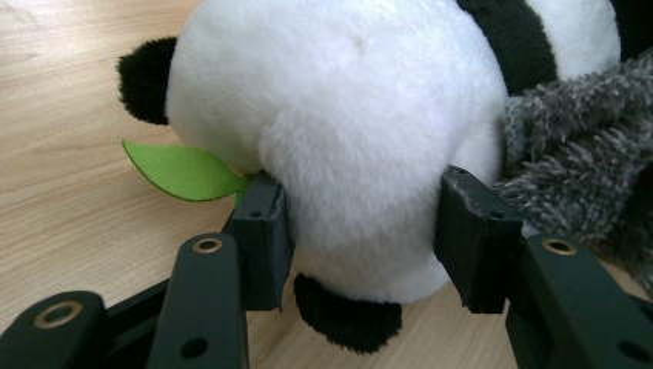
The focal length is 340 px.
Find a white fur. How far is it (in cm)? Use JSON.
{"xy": [341, 94], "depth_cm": 8.0}
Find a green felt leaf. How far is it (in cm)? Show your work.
Pixel: (182, 168)
Edge pixels: (179, 197), (189, 147)
Apparent span = √((189 - 179)² + (197 - 147)²) = 51 px
Actual span ≈ 1.6 cm
Distance = focal length · actual span / apparent span = 340 · 1.6 / 51 = 10.7 cm
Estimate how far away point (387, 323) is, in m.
0.098
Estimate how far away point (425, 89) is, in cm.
8.6
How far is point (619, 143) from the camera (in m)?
0.105
